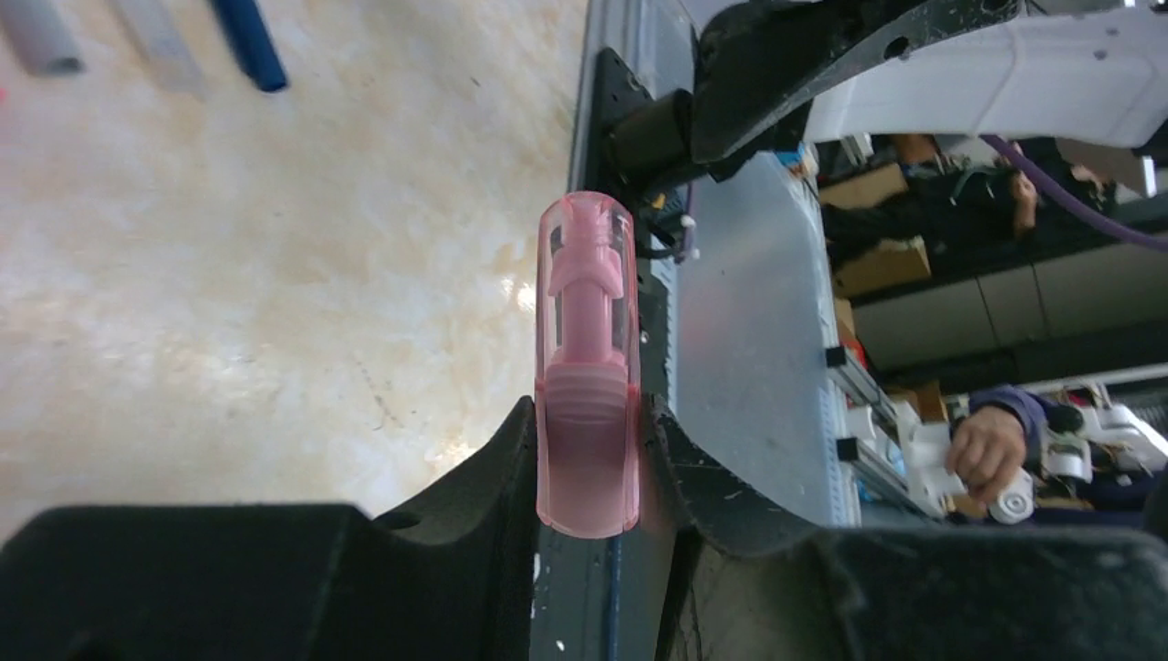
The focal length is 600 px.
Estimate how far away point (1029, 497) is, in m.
0.63
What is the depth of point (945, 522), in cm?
101.6
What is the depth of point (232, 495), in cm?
18.9
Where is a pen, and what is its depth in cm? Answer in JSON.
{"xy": [588, 455], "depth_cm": 13.4}
